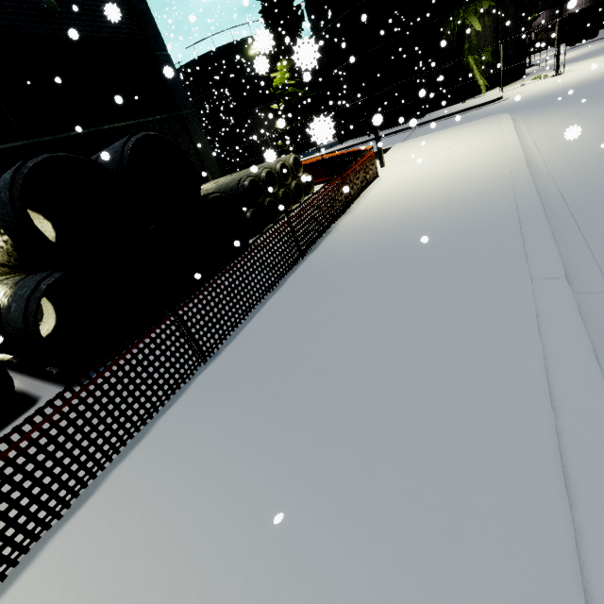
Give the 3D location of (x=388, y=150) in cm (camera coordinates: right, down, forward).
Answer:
(490, -859, 1712)

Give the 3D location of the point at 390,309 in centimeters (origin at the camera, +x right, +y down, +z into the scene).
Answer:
(122, 10, 418)

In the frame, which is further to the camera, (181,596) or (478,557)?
(181,596)

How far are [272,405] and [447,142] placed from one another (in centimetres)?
1373

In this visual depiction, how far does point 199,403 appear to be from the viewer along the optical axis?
3840 mm

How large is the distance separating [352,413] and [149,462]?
226 cm

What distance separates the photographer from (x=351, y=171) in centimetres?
930

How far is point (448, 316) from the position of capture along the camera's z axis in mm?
3686

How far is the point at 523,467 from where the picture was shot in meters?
2.12

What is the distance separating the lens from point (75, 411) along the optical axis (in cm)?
313

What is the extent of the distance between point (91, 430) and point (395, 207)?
761cm

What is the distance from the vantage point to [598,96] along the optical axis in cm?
1194

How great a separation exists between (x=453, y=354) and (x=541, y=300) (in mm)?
1234

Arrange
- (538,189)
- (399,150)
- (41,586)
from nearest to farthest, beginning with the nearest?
1. (41,586)
2. (538,189)
3. (399,150)

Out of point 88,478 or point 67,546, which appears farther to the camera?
point 88,478

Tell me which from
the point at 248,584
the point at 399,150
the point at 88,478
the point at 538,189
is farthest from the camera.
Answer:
the point at 399,150

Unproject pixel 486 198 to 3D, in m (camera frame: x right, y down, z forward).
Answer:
(3.88, -2.17, 6.35)

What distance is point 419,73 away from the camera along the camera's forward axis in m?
24.6

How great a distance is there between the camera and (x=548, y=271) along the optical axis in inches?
147

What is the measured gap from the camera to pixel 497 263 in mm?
4266

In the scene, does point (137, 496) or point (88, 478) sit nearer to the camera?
point (137, 496)

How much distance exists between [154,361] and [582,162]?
9770 millimetres

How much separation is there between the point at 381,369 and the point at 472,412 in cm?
96
